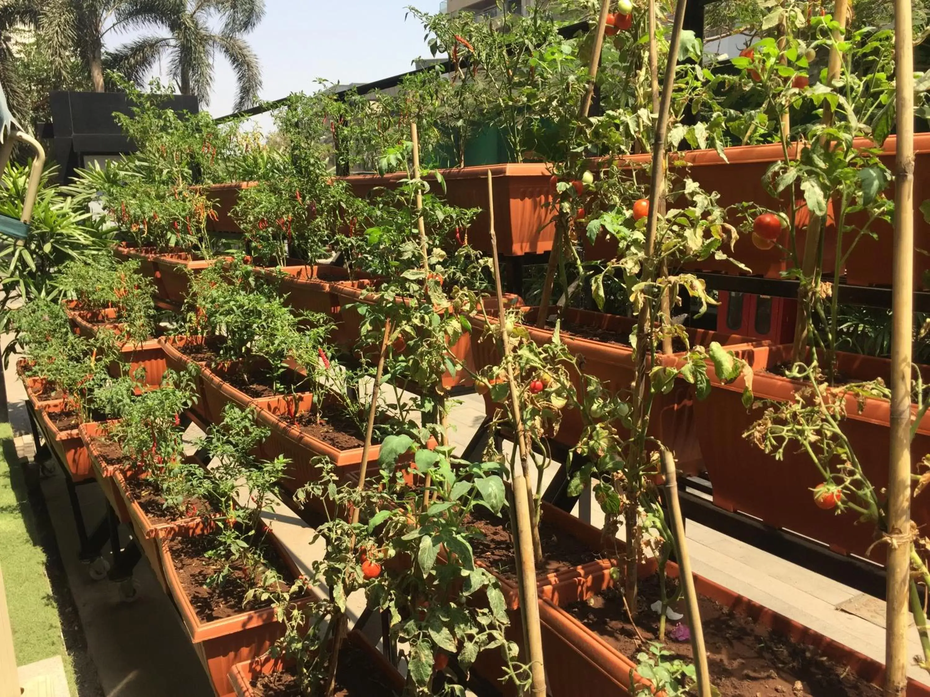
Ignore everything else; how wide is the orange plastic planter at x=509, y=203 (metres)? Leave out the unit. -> 0.31
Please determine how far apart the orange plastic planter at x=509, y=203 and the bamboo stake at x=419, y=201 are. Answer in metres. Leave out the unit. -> 0.41
